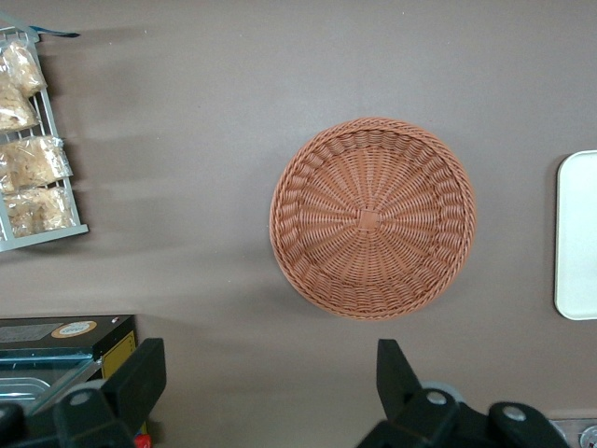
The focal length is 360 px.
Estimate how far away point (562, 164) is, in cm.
54.4
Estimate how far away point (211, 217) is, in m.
0.584
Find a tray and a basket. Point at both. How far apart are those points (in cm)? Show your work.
Tray: pixel (578, 233), depth ≈ 55.9 cm
Basket: pixel (373, 217), depth ≈ 55.9 cm
Difference in the image plane ≈ 32.1 cm
Depth difference = 55.9 - 55.9 = 0.0 cm
Total distance = √(difference in the image plane² + depth difference²) = √(32.1² + 0.0²) = 32.1 cm
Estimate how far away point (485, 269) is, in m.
0.576
